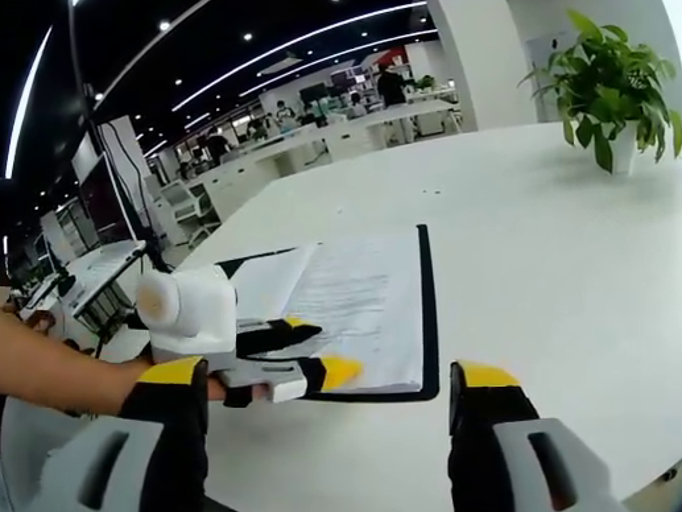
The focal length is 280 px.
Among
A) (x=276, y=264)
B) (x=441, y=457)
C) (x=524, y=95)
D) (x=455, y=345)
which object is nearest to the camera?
(x=441, y=457)

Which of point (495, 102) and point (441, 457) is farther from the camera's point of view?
point (495, 102)

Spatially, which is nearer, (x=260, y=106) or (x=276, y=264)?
(x=276, y=264)

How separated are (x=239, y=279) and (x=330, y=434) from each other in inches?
14.82

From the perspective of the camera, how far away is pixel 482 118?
221.8 centimetres

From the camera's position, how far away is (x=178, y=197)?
2.973m

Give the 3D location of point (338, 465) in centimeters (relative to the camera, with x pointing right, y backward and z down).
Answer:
(0.1, -18.4, 17.4)

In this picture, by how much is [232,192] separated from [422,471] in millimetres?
2942

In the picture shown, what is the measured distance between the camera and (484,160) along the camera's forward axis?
2.153 feet

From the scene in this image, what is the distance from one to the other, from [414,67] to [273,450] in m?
7.159

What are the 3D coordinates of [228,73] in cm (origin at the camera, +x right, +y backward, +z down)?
(-215.2, -429.0, -359.2)

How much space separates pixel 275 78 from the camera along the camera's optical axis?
519.0cm

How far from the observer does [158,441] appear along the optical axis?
70 millimetres

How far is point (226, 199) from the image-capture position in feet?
9.146

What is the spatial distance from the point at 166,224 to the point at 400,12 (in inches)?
252.60

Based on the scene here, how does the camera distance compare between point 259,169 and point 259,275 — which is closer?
point 259,275

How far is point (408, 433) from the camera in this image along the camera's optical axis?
7.59 inches

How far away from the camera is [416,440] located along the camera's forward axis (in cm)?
18.5

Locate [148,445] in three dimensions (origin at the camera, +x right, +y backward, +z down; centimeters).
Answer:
(-6.8, -6.5, 7.0)

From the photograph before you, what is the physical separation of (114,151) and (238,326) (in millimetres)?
4910

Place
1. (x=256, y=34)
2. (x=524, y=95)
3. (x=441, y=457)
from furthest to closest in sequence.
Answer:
(x=256, y=34), (x=524, y=95), (x=441, y=457)

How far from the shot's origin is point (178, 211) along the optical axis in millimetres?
3048

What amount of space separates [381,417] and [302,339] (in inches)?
4.70
